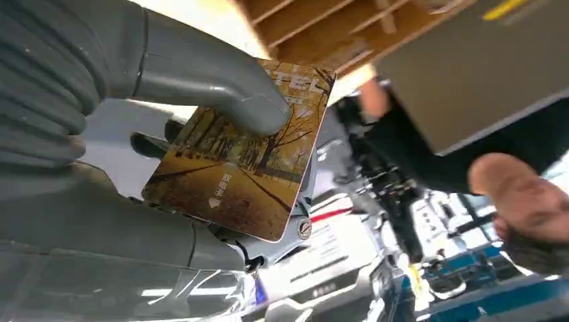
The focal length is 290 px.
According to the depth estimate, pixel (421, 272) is 2.06m from the camera.
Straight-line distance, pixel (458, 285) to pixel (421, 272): 0.29m.
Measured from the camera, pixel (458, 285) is 2.07m away.
